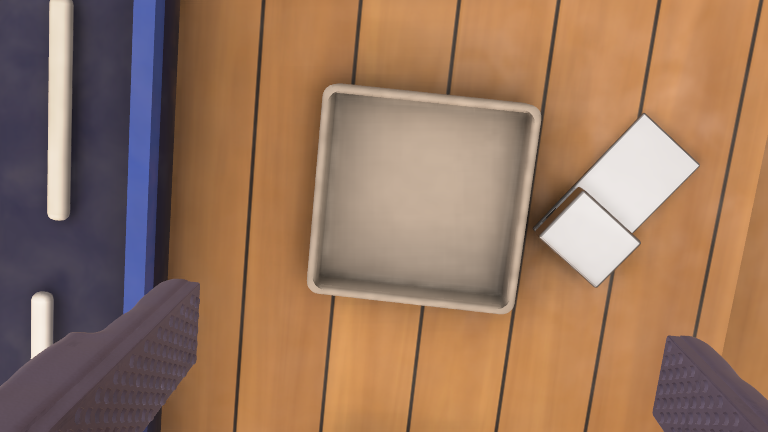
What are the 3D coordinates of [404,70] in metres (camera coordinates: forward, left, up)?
(0.457, -0.013, 0.091)

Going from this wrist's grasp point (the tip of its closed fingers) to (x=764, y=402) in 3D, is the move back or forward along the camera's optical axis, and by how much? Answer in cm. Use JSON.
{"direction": "back", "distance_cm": 4.5}

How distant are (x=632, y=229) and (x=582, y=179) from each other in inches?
1.82

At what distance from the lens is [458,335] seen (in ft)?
1.605

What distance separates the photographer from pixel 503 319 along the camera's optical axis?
486 mm

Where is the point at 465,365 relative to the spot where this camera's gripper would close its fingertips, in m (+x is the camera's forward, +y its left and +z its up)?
(0.289, -0.043, -0.064)

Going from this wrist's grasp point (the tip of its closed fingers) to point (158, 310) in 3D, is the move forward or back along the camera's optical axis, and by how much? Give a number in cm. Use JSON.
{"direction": "back", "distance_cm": 2.6}

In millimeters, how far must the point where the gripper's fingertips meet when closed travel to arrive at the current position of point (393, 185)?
269

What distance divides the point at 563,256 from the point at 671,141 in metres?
0.099

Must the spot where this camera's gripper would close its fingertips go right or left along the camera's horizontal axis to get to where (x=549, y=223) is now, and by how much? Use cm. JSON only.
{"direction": "right", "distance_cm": 8.9}

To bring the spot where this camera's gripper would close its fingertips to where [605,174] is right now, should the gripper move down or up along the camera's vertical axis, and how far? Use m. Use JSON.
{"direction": "up", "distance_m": 0.063}

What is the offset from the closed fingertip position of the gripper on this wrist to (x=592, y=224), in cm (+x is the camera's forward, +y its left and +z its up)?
(24.0, -11.5, 3.2)

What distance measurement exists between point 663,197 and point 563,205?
2.65 inches

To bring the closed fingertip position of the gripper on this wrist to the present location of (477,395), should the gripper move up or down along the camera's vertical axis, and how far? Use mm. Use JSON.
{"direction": "down", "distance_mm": 85}

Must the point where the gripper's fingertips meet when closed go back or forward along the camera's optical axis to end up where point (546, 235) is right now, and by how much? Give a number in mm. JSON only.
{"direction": "forward", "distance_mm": 242}

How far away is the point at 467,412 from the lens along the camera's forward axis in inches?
19.68

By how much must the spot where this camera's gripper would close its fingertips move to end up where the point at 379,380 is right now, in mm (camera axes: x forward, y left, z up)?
(294, 15, -75)

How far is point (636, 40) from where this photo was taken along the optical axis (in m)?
0.447

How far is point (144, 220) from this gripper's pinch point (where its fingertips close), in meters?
0.266

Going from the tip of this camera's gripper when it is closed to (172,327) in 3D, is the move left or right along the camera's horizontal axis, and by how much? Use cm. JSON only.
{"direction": "left", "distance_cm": 6.5}
